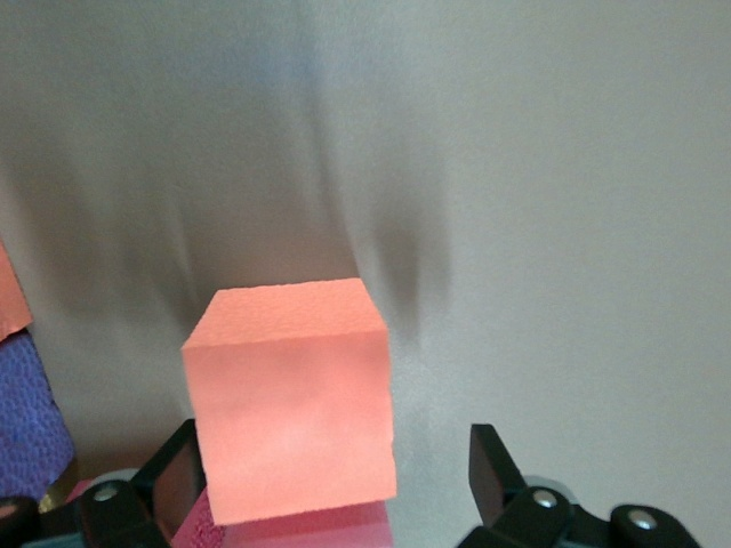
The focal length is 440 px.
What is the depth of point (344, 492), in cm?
12.8
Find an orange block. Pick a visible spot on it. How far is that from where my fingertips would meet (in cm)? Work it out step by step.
Where the fingertips would meet: at (341, 446), depth ≈ 16.4 cm
Orange block: at (291, 400), depth ≈ 11.9 cm
Forward = object depth - fingertip depth = 11.9 - 16.4 = -4.5 cm
Right of the fingertips ≈ -1.0 cm
Down from the fingertips ≈ -3.0 cm
Total distance = √(forward² + right² + down²) = √((-4.5)² + (-1.0)² + (-3.0)²) = 5.5 cm
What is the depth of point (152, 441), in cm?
19.3
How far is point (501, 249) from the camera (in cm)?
19.0
